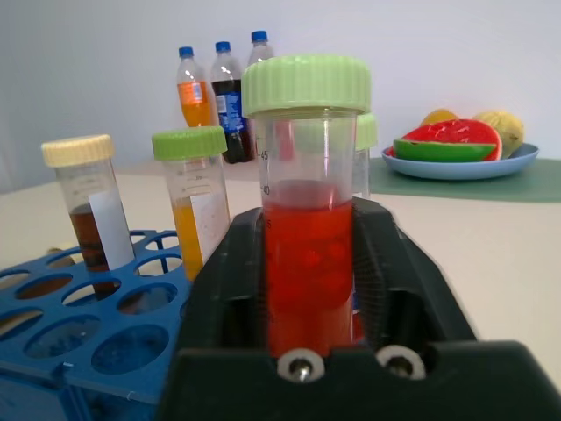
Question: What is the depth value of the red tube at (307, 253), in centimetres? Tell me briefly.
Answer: The range from the camera to the red tube at (307, 253) is 9.2 centimetres.

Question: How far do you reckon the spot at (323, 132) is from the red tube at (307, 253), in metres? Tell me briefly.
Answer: Going straight from the spot at (323, 132) to the red tube at (307, 253) covers 0.031 metres.

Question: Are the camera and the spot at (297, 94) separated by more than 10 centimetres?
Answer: No

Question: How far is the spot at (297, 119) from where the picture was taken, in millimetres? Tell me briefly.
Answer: The z-distance from the camera to the spot at (297, 119) is 82 millimetres.

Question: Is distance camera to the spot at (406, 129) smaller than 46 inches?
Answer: Yes

